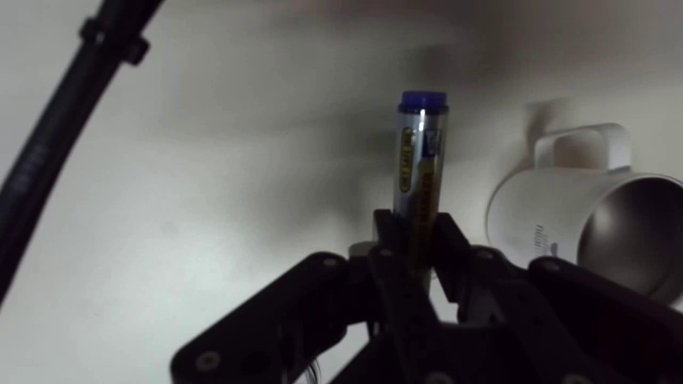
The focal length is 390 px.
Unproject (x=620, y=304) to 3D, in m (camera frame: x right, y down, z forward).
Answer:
(0.072, 0.029, 0.103)

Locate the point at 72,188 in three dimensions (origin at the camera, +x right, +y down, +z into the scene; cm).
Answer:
(-17.7, -0.3, 25.6)

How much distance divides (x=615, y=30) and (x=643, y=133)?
8.6 centimetres

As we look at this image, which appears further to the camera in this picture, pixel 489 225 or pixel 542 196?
pixel 489 225

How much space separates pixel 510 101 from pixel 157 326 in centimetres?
30.5

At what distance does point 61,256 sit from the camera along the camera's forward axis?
0.852ft

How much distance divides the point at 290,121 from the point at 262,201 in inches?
2.33

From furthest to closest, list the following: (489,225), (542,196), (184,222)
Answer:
(489,225)
(184,222)
(542,196)

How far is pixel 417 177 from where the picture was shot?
16.0 cm

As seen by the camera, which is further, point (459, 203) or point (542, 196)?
point (459, 203)

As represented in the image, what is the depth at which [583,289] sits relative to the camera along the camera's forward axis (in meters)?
0.11

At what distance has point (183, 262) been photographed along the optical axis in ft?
0.89

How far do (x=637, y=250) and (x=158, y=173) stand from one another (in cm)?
30.6

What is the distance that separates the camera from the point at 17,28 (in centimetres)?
23.9

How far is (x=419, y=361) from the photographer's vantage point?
0.07 metres

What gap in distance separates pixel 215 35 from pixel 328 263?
0.668 feet

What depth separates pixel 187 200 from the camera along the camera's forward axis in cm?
26.8

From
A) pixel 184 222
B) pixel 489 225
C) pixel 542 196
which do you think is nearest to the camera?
pixel 542 196

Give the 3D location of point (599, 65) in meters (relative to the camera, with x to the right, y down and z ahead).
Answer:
(0.199, -0.099, 0.304)

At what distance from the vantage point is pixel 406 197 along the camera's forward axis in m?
0.16

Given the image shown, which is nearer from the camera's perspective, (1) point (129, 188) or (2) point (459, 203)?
(1) point (129, 188)

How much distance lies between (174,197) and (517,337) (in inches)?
9.40

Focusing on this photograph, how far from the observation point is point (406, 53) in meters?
0.28
